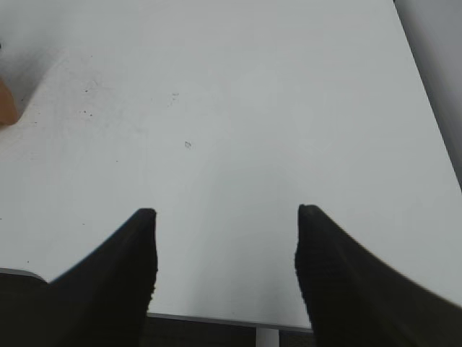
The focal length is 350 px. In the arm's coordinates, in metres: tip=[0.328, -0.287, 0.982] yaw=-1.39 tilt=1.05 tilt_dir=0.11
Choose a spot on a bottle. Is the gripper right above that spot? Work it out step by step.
Bottle: at (5, 105)
Where the gripper would land: (196, 340)
Error right in the picture ≈ -0.216 m
Error up in the picture ≈ 0.227 m
Picture right, in the arm's axes = (cos(yaw), sin(yaw)) = (cos(-1.39), sin(-1.39)) = (0.180, -0.984)
Picture up, in the arm's axes = (-sin(yaw), cos(yaw)) = (0.984, 0.180)
Move = error right × picture right + error up × picture up = -0.216 × (0.180, -0.984) + 0.227 × (0.984, 0.180) = (0.184, 0.253) m
Target = tip + move = (0.328, -0.287) + (0.184, 0.253) = (0.512, -0.034) m
Length of the move = √(0.184² + 0.253²) = 0.313 m
Lined up (within 0.02 m)? 0.313 ≥ 0.02, so no
